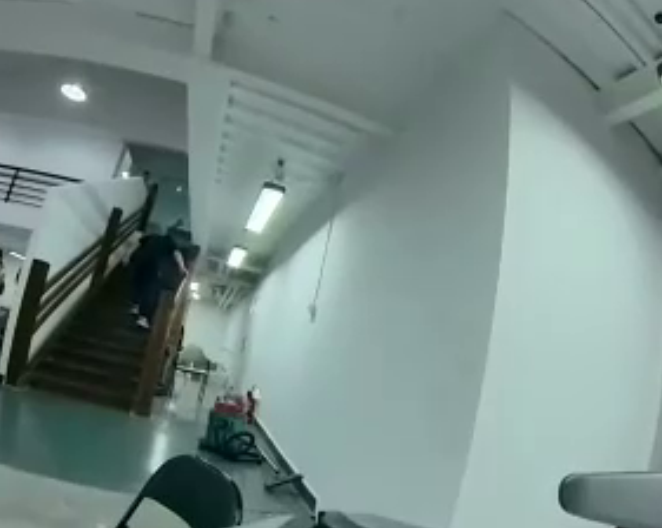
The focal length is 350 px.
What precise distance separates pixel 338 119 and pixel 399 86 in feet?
1.883

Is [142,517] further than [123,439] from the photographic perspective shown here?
No

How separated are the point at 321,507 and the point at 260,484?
0.571 m

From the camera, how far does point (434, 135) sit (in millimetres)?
1827

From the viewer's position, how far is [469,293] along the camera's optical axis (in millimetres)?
1222

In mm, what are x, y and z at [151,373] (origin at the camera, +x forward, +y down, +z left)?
(3099, 1020, 1755)

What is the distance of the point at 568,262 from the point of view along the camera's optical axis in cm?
125.3

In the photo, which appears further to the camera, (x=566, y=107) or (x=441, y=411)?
(x=566, y=107)

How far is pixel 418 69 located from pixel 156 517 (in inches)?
111.40

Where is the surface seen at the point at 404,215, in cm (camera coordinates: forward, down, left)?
(189.2, -26.0, -38.3)

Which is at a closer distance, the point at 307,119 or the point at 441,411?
the point at 441,411

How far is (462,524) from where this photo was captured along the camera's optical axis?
2.891 ft

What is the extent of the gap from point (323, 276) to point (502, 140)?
1.851m

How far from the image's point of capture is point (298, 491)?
2015mm

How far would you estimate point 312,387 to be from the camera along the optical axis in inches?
95.00

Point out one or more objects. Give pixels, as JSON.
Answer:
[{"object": "staircase", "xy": [109, 333]}]

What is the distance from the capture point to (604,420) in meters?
1.194

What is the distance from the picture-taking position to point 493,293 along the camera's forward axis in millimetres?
1106
